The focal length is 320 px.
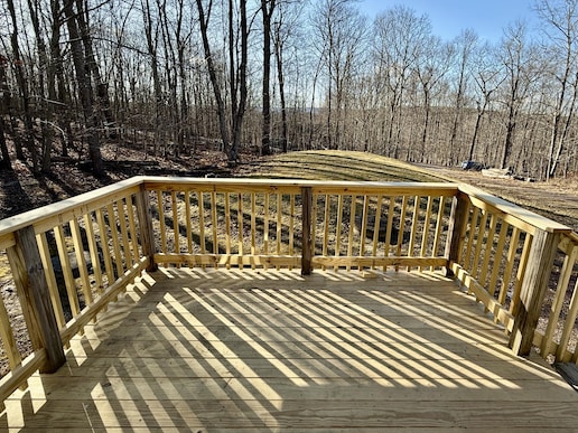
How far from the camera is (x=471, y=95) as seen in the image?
24.9 meters

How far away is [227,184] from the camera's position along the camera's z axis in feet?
9.72

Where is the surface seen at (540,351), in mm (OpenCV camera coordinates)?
(1742, 934, 2143)

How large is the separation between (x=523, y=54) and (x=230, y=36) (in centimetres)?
1987

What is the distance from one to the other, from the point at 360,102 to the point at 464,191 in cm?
2518

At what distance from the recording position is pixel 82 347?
7.58 feet

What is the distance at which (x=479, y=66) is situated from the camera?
2255cm

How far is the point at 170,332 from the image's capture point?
244cm

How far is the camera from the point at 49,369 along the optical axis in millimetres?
2074

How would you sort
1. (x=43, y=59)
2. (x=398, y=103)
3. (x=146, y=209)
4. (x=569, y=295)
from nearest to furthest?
(x=146, y=209), (x=569, y=295), (x=43, y=59), (x=398, y=103)

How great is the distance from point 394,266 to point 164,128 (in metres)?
11.9

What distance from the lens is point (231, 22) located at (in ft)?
39.6

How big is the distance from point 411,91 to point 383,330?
26.7 m

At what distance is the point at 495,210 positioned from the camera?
245 centimetres

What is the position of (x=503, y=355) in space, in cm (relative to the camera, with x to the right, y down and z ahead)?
(148, 95, 216)

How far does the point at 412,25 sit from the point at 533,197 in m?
17.7

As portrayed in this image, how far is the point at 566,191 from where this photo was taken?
13.2 meters

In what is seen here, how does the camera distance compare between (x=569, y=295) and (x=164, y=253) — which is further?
(x=569, y=295)

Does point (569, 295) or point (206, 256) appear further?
point (569, 295)

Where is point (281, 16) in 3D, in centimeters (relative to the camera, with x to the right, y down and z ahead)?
(-38, -1119, 1726)

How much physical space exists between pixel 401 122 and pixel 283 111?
13827 millimetres

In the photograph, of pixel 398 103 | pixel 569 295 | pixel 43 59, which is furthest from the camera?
pixel 398 103

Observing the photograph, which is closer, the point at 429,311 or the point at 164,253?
the point at 429,311
